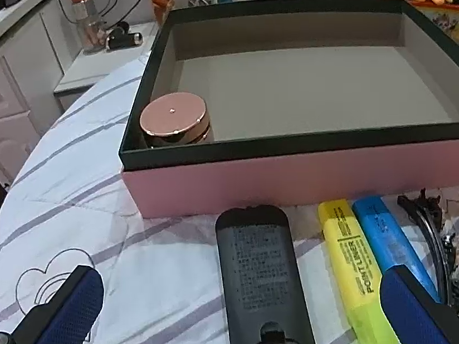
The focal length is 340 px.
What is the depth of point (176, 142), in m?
0.203
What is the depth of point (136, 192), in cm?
20.9
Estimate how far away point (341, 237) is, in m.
0.190
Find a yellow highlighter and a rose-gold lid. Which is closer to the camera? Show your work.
Yellow highlighter: at (356, 270), depth ≈ 17.4 cm
Rose-gold lid: at (177, 116), depth ≈ 21.0 cm
Compare the depths: 17.4 < 21.0
Answer: yellow highlighter
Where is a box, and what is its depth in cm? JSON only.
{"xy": [328, 96], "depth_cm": 29.7}
